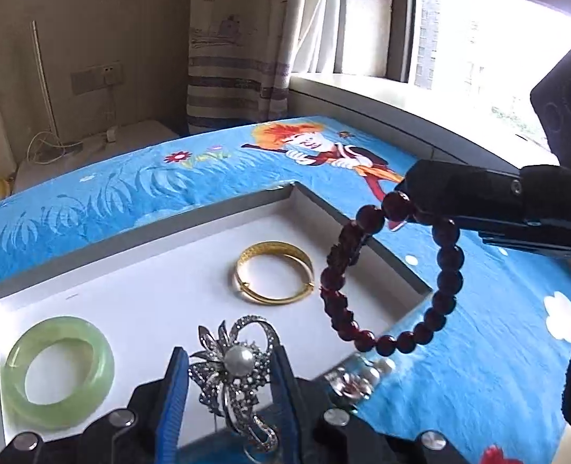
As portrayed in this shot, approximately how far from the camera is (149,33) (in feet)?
2.927

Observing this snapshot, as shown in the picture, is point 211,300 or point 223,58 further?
point 223,58

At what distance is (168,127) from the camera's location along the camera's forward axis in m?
1.038

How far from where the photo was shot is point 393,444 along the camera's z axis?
0.225 ft

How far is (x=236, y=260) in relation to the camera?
260mm

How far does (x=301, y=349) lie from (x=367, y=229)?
11.2cm

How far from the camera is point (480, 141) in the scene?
0.448 metres

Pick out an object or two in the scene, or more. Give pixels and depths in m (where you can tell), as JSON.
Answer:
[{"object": "white tray", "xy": [135, 266], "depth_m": 0.242}, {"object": "silver pearl brooch", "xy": [236, 370], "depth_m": 0.123}, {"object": "gold bangle", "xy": [267, 272]}, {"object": "green jade bangle", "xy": [58, 373]}]

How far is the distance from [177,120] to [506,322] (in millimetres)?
1154

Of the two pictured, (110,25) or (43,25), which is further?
(110,25)

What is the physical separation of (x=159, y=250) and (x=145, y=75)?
982 millimetres

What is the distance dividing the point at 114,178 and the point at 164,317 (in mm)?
247

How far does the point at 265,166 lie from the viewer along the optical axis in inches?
16.28

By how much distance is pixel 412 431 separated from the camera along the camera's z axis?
0.159 metres

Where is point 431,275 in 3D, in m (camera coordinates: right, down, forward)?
(0.135, 0.035, 0.276)

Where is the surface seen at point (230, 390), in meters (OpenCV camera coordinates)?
(-0.021, 0.064, 0.120)

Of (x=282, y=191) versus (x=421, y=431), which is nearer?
(x=421, y=431)

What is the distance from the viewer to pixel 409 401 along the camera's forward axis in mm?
176
